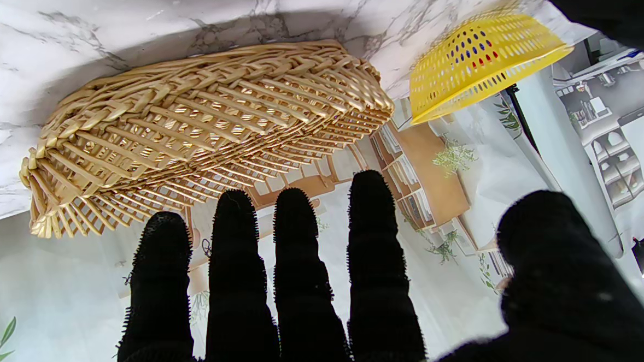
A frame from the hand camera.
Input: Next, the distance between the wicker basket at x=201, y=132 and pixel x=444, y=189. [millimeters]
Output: It comes to 1013 millimetres.
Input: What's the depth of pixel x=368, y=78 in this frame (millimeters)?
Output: Somewhere near 235 millimetres.
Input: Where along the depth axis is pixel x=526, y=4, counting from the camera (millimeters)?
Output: Depth: 356 millimetres.
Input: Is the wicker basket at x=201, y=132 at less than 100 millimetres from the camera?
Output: No
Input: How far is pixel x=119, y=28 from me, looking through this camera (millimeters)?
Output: 151 millimetres from the camera.
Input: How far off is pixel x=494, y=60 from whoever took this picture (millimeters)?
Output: It's roughly 312 millimetres from the lens.
